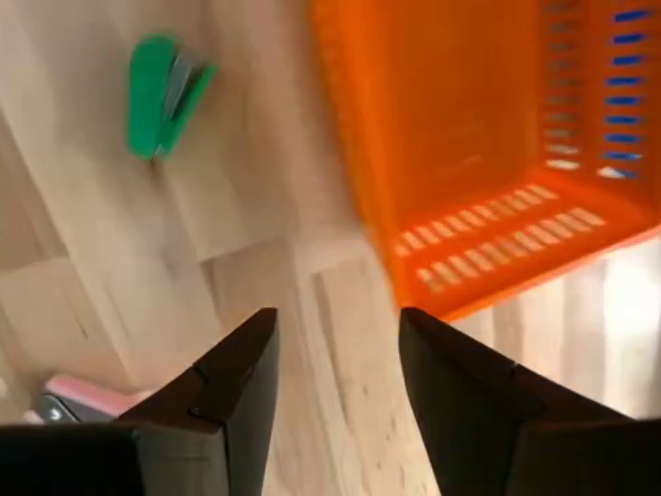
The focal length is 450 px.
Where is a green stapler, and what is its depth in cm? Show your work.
Pixel: (163, 94)
Edges: (129, 149), (180, 48)
Size in the image = sqrt((180 - 129)^2 + (149 - 48)^2) = 113 px
Actual size: about 3.6 cm
Distance = focal length * actual size / size in the image = 450 * 3.6 / 113 = 14.3 cm
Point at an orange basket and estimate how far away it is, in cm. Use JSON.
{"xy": [501, 150], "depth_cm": 19.7}
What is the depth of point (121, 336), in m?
0.181
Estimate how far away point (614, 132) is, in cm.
16.8
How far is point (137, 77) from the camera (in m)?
0.137
